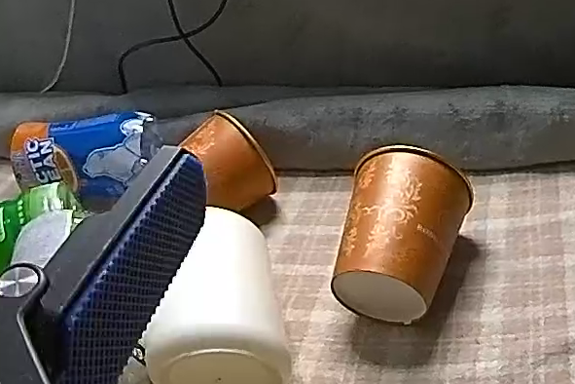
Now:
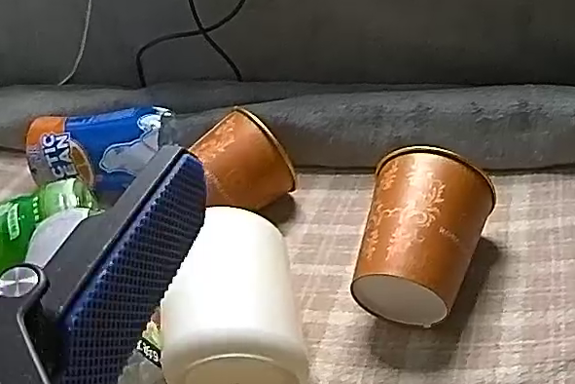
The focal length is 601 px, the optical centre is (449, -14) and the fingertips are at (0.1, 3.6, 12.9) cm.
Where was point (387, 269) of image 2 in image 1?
[366, 265]
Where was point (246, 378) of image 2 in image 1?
[228, 372]
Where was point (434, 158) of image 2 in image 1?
[411, 157]
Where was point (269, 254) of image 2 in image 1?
[251, 254]
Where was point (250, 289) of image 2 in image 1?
[233, 288]
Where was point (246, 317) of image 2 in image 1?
[229, 314]
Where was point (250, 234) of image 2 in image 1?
[233, 234]
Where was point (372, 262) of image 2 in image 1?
[351, 259]
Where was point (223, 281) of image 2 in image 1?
[205, 280]
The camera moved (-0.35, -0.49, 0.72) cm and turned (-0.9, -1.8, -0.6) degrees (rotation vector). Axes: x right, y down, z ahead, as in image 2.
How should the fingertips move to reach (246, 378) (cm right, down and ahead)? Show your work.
In image 1: (228, 372)
Lens distortion: large, but it has little effect on this depth
Without the rotation = (228, 372) rotated by (0.9, 1.8, 0.6) degrees = (247, 352)
Disparity in y = 352 − 378 = -26 px
Pixels from centre = 352 − (-14) = 366 px
Depth = (focal length × move down − pixels from centre × move ahead) ÷ disparity = (601 × (-0.49) − 366 × 0.72) ÷ (-26) = (-294.49 − 263.52) ÷ (-26) = -558.01 ÷ (-26) = 21.5 cm
Right of the camera ≈ -9.1 cm
Down from the camera ≈ 17.5 cm
Offset = (right, down, depth) − fingertips = (-9.1, 17.5, 21.5) − (0.1, 3.6, 12.9) = (-9.2, 13.9, 8.6) cm
If I closed now, would that point be between the fingertips? no
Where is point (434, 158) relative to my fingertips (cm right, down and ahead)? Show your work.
In image 1: (411, 157)
Lens distortion: small
Without the rotation = (411, 157) rotated by (0.9, 1.8, 0.6) degrees = (428, 146)
Disparity in y = 146 − 158 = -12 px
Pixels from centre = 146 − (-14) = 160 px
Depth = (focal length × move down − pixels from centre × move ahead) ÷ disparity = (601 × (-0.49) − 160 × 0.72) ÷ (-12) = (-294.49 − 115.2) ÷ (-12) = -409.69 ÷ (-12) = 34.1 cm
Right of the camera ≈ -0.9 cm
Down from the camera ≈ 10.0 cm
Offset = (right, down, depth) − fingertips = (-0.9, 10.0, 34.1) − (0.1, 3.6, 12.9) = (-1.0, 6.4, 21.2) cm
If I closed now, would that point be between the fingertips? no
